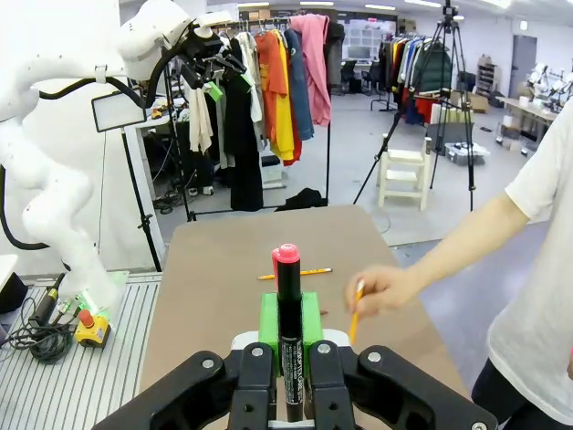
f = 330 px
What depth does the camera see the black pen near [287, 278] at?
about 12 cm

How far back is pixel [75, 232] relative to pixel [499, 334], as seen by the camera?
about 16 cm

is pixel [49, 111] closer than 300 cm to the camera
yes

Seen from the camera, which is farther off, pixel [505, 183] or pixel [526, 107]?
pixel [526, 107]

